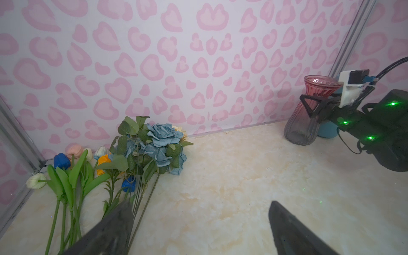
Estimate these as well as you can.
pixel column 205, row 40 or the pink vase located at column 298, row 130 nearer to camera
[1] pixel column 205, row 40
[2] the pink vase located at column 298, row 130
1
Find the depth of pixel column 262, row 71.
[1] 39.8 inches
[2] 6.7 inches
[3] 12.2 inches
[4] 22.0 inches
4
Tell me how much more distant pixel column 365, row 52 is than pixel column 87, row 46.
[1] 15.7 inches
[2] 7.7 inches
2
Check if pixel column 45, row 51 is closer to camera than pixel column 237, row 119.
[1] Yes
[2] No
1
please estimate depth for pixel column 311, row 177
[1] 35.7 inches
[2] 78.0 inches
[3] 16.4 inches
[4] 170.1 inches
3
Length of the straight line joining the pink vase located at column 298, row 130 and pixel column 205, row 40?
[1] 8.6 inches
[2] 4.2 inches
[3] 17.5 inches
3
